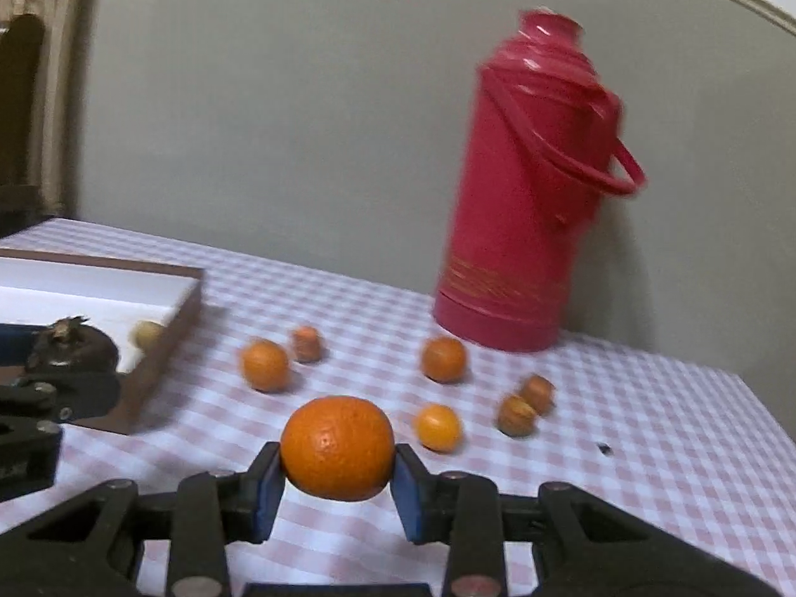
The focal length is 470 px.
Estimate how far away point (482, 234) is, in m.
0.46
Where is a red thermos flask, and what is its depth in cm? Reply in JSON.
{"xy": [520, 96], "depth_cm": 38.4}
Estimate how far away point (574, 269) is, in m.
0.57
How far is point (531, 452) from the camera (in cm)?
32.2
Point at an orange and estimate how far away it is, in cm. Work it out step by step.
Position in the image: (337, 445)
Opposite edges: (280, 448), (394, 448)
Span in the image = 394 − 280 = 114 px
Real span ≈ 3.3 cm
Depth = focal length × real span ÷ span in the image = 470 × 3.3 ÷ 114 = 13.6 cm
